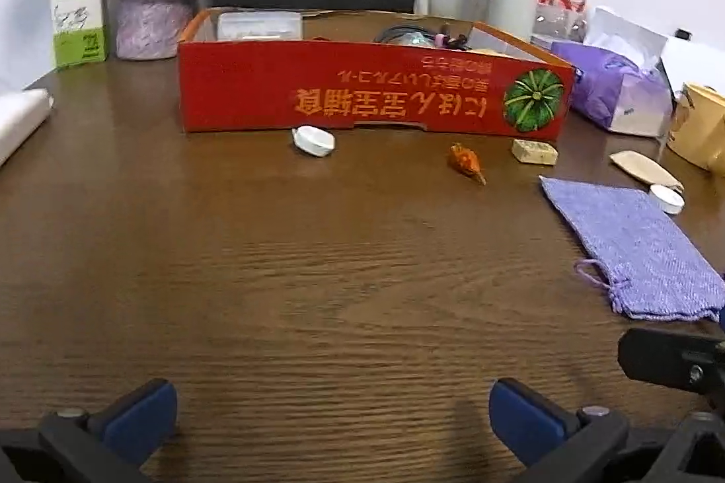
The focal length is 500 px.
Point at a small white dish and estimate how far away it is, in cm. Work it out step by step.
Position in the image: (312, 140)
Endpoints: (292, 134), (334, 148)
Span in the image = sqrt((334 - 292)**2 + (148 - 134)**2) = 44 px
Actual span ~ 3.0 cm
Depth = focal length * actual span / span in the image = 500 * 3.0 / 44 = 34.1 cm
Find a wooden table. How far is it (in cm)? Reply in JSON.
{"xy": [271, 283], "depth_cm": 21.7}
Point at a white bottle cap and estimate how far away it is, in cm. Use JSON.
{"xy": [667, 199], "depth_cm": 30.8}
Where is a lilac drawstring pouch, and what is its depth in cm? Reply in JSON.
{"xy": [637, 249], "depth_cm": 24.9}
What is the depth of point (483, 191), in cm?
30.4
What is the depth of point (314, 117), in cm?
36.1
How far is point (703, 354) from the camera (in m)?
0.124
